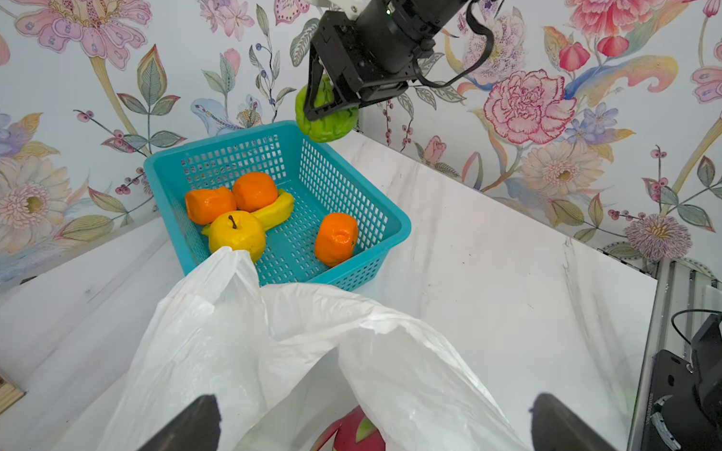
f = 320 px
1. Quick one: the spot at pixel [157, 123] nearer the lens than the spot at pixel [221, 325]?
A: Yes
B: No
B
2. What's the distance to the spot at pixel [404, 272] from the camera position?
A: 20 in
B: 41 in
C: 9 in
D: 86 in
A
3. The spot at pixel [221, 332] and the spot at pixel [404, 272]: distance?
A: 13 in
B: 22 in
A
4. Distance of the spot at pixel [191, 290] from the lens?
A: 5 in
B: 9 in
B
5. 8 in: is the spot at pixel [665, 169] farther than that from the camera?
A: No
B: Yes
B
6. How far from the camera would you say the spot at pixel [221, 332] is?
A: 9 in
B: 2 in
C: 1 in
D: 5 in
A
